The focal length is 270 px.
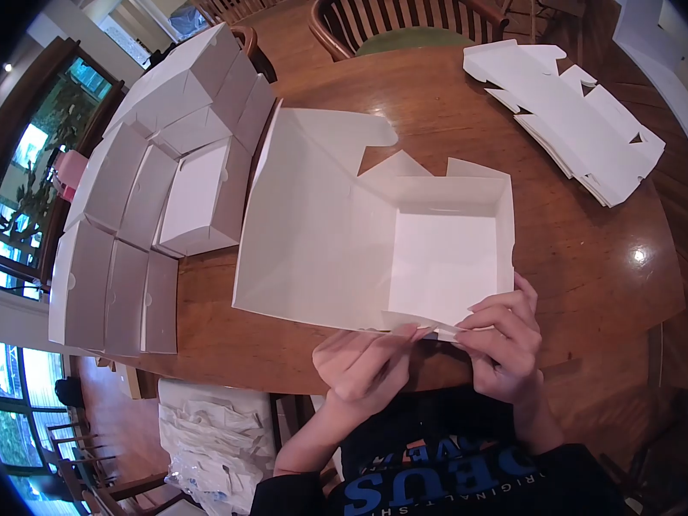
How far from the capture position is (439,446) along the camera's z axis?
0.28m

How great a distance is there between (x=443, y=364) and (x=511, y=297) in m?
0.11

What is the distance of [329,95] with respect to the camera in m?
0.42

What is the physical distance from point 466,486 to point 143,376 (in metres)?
1.62

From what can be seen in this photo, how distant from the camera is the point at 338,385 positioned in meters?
0.18

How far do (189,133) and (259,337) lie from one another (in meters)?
0.33

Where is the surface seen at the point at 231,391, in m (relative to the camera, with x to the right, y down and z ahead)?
(-0.308, 0.354, 0.605)

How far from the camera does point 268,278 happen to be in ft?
0.55

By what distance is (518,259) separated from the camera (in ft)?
0.86

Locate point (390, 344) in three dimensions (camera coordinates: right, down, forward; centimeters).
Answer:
(3.2, 6.1, 18.0)

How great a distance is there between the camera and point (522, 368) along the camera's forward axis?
157 mm

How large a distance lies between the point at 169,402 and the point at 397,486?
2.590 ft

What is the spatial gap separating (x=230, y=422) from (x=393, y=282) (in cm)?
57.0

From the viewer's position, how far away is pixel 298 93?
44.7 centimetres

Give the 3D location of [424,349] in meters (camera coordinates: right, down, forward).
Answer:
(0.086, 0.097, 0.264)

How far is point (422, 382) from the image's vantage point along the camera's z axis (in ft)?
0.84

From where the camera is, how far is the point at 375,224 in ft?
0.97
